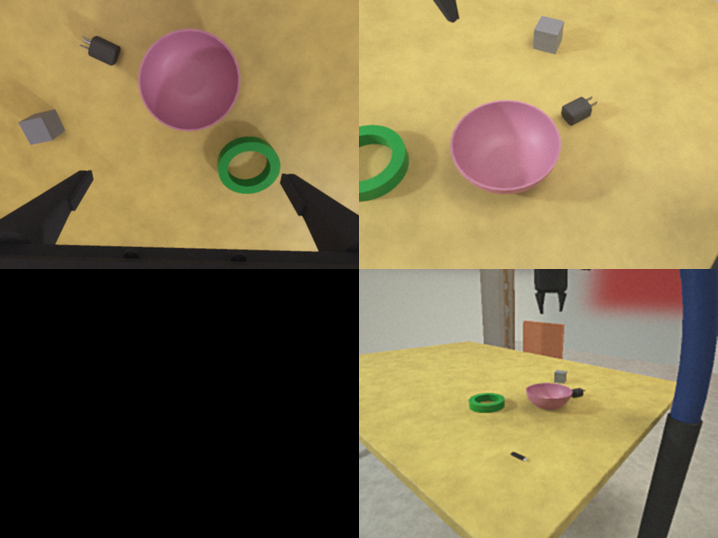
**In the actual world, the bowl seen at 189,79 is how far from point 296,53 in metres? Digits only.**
0.170

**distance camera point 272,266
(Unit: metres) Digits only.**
0.068

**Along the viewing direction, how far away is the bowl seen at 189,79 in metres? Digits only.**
0.383

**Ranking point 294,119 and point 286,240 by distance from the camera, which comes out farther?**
point 286,240

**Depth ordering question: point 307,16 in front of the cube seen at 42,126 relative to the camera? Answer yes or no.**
Yes.

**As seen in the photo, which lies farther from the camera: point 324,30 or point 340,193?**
point 340,193

